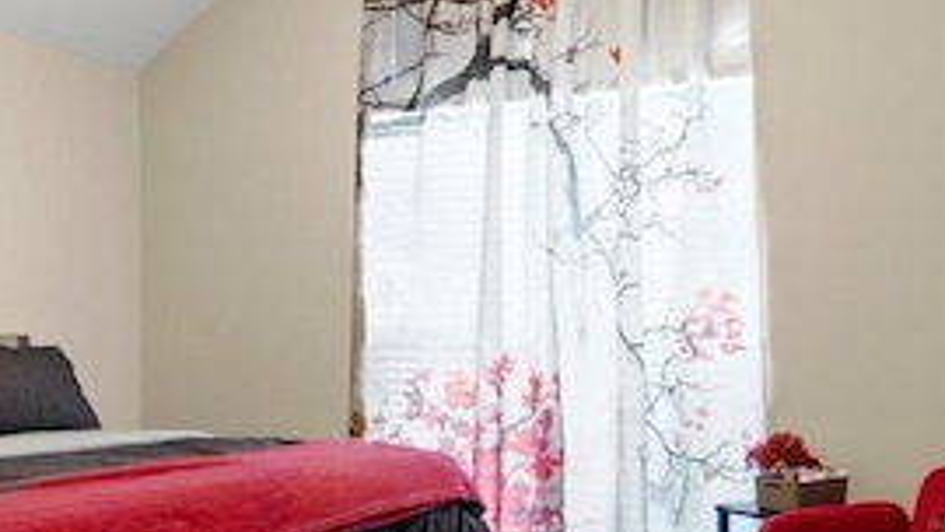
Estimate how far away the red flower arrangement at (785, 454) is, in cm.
312.9
